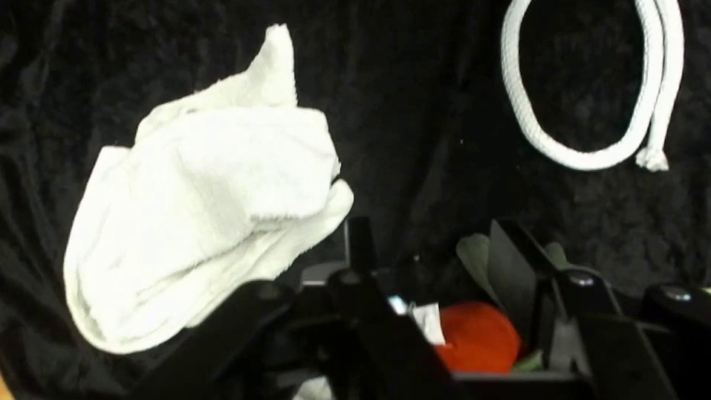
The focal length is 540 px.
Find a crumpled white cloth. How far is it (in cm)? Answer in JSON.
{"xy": [207, 197], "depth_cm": 36.5}
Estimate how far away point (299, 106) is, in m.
0.430
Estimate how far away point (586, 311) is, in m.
0.109
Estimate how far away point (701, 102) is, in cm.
45.5
